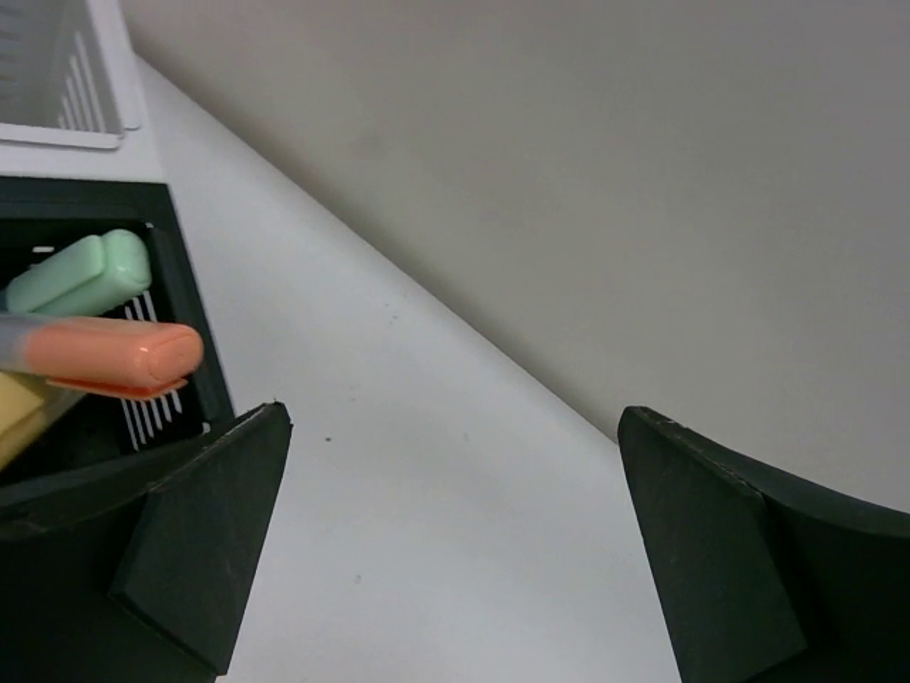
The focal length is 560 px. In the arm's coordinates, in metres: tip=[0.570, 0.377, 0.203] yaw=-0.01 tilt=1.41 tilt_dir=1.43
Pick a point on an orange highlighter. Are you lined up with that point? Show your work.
Orange highlighter: at (121, 359)
Where the gripper would land if it went straight down: (211, 525)
Gap right in the image ≈ -0.074 m
Gap up in the image ≈ 0.009 m
Image right, in the arm's axes = (cos(yaw), sin(yaw)) = (cos(-0.01), sin(-0.01)) = (1.000, -0.010)
Image up, in the arm's axes = (-sin(yaw), cos(yaw)) = (0.010, 1.000)
Move = gap right × image right + gap up × image up = -0.074 × (1.000, -0.010) + 0.009 × (0.010, 1.000) = (-0.074, 0.010) m
Goal = tip + move = (0.570, 0.377) + (-0.074, 0.010) = (0.496, 0.387) m
Length of the move = √((-0.074)² + 0.010²) = 0.075 m
Lined up (within 0.02 m)? 0.075 ≥ 0.02, so no
